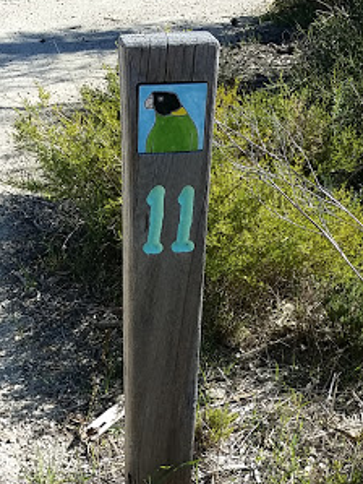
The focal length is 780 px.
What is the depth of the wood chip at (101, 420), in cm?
305.0
